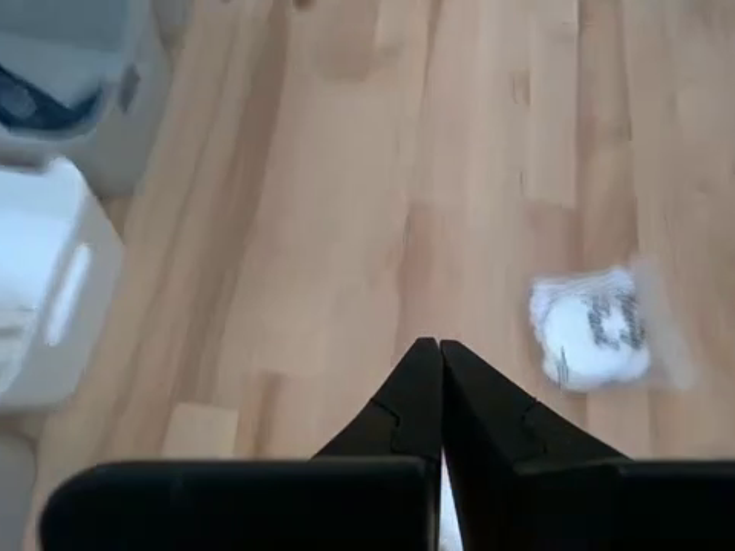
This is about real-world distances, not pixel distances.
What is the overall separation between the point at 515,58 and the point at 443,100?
8.5 centimetres

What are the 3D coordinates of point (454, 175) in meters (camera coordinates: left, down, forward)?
(-0.068, -0.079, 0.387)

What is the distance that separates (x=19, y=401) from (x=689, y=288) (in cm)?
44.6

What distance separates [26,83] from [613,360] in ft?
1.47

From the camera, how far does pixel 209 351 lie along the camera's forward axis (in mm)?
329

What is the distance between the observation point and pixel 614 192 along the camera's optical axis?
1.293 feet

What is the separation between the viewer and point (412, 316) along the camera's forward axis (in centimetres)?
34.6

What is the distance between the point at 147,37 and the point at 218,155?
0.09 meters

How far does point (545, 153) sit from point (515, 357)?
6.86 inches

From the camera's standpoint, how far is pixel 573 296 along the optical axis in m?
0.34

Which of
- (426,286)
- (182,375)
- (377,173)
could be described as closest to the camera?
(182,375)

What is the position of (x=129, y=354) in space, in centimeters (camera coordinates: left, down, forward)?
(15.2, 5.1, 32.5)

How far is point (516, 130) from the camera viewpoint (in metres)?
0.41

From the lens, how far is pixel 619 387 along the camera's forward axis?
340mm

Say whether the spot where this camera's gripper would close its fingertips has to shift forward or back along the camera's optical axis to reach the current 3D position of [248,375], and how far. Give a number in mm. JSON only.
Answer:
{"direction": "forward", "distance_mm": 217}

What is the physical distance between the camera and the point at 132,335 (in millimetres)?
329

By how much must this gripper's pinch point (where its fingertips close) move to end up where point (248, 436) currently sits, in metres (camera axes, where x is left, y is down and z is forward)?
(0.090, 0.081, 0.204)

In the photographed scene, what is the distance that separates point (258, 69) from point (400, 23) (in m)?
0.13

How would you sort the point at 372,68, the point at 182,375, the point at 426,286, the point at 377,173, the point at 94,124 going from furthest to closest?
the point at 372,68
the point at 377,173
the point at 426,286
the point at 182,375
the point at 94,124

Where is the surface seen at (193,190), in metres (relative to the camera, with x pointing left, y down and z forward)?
(0.125, -0.062, 0.367)

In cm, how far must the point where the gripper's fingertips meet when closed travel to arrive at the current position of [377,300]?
24.0

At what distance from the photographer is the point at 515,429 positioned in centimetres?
6.5

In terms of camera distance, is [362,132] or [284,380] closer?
[284,380]

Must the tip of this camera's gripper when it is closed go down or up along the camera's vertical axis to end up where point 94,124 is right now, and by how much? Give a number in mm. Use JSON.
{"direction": "up", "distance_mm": 106}

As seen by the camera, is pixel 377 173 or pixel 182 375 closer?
pixel 182 375

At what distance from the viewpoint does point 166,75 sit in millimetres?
387

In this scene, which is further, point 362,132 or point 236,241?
point 362,132
